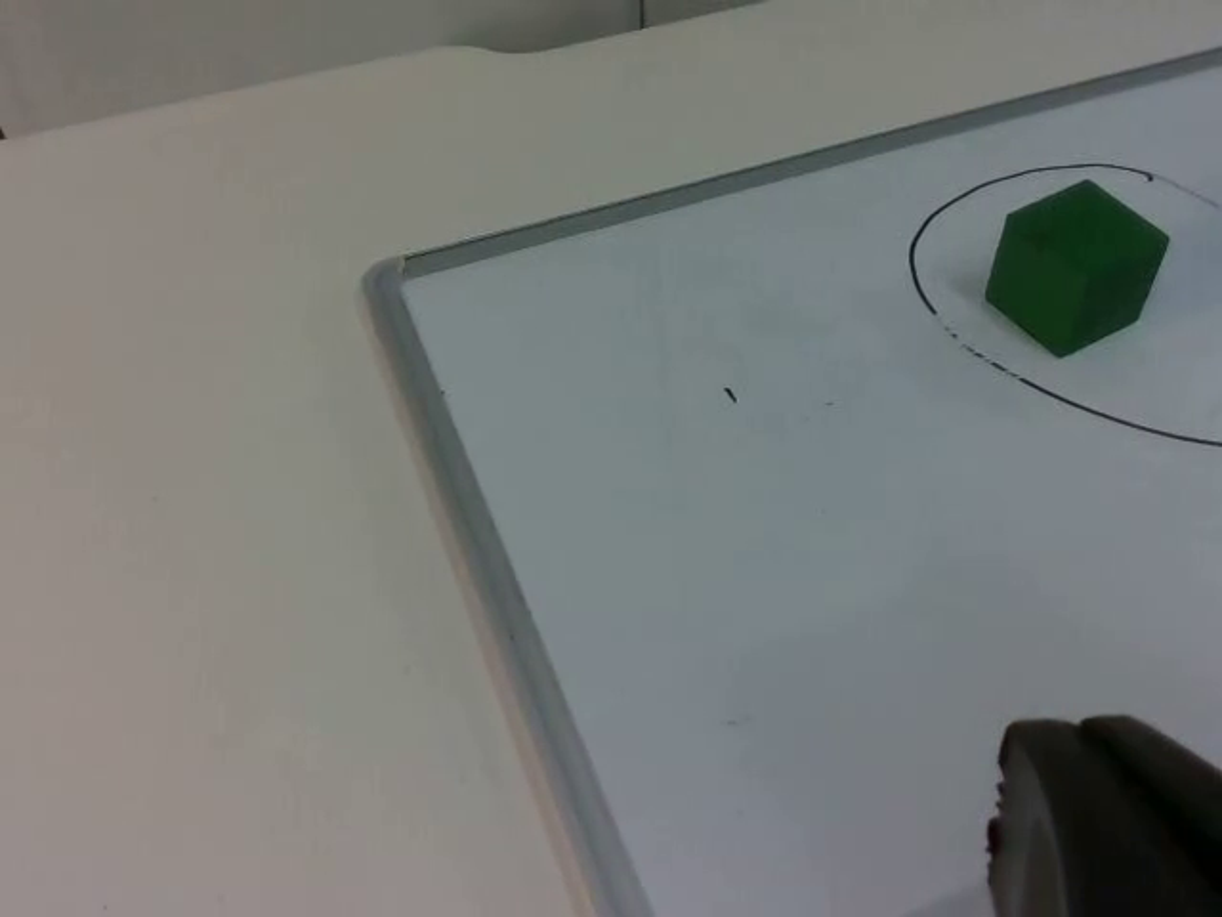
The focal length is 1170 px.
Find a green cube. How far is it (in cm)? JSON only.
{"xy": [1074, 266], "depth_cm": 50.2}
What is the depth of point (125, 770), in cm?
41.4
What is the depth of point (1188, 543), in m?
0.467
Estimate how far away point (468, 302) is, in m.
0.572
